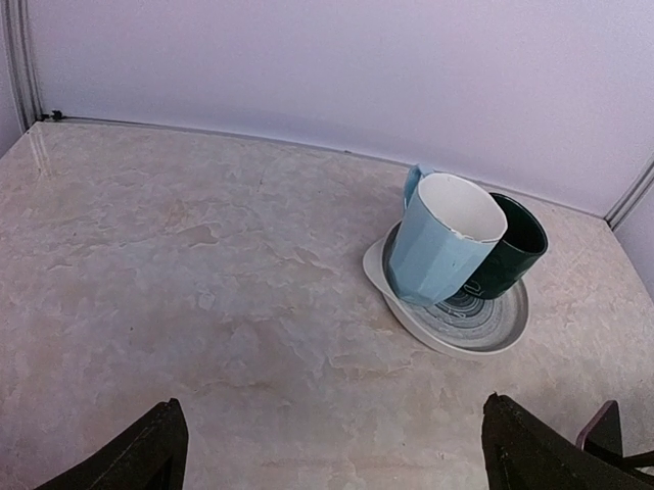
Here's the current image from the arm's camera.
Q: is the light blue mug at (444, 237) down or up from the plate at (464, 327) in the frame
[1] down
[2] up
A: 2
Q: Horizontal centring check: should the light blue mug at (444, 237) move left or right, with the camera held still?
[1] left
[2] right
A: 1
